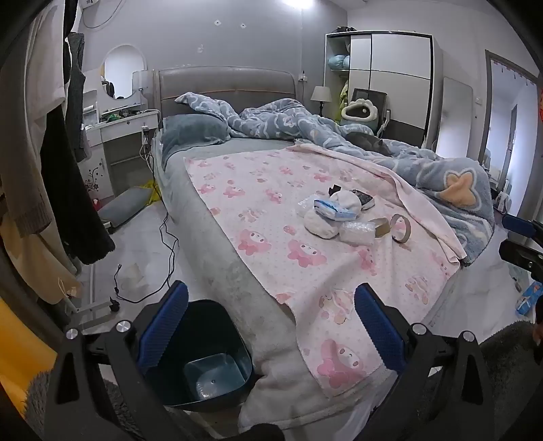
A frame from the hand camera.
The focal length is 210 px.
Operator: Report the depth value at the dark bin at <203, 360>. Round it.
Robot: 0.51 m.
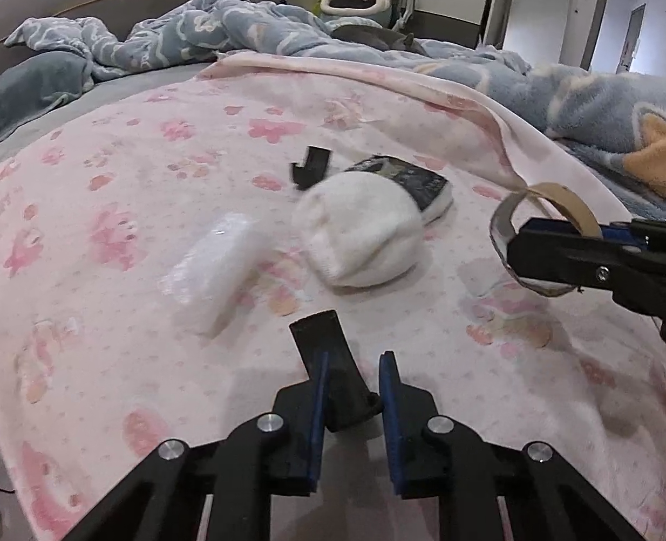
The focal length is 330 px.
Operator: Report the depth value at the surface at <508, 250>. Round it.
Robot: 0.11 m.
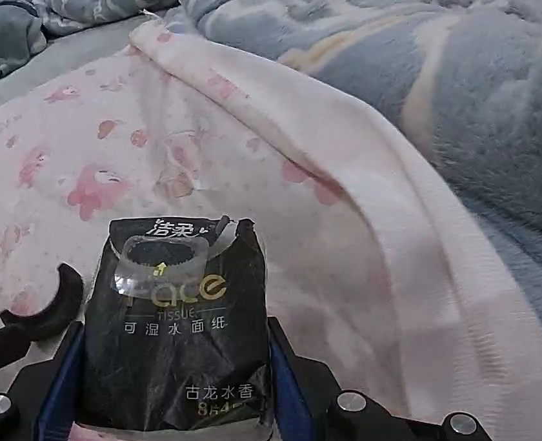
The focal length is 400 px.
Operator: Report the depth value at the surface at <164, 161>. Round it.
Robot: 0.25 m.
